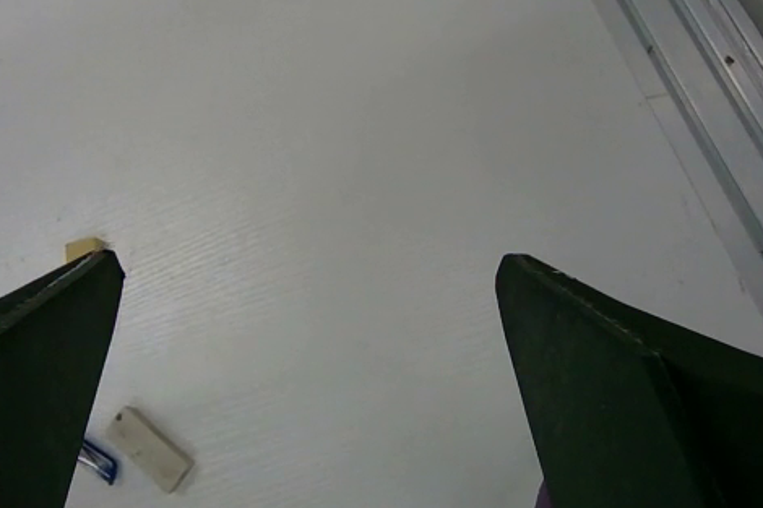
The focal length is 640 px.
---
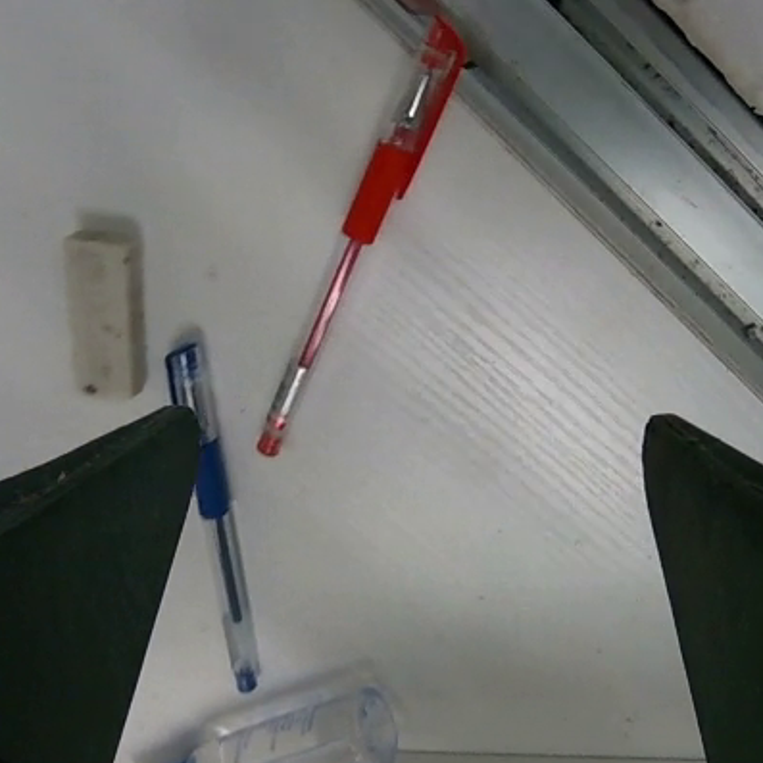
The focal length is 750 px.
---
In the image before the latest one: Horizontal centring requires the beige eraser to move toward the right.
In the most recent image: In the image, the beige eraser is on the left.
